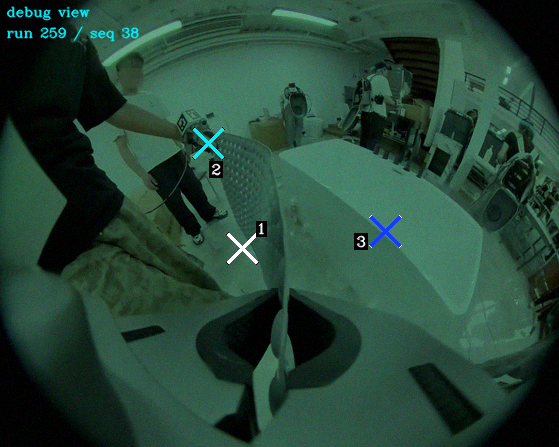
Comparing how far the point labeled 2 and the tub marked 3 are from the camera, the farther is the tub marked 3.
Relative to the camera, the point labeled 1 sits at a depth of 1.16 metres.
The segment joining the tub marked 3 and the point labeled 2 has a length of 0.74 metres.
